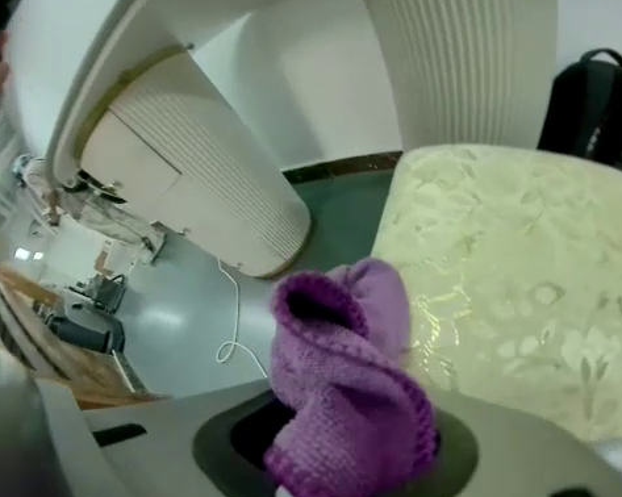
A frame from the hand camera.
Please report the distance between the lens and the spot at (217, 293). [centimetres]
88.8 centimetres
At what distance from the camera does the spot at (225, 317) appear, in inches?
30.9 inches
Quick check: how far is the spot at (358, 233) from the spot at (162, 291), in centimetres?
136.9 centimetres
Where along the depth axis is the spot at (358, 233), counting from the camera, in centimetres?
69.5 centimetres
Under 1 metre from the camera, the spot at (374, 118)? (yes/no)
Yes
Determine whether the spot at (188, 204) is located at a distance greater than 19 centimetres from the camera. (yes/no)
Yes
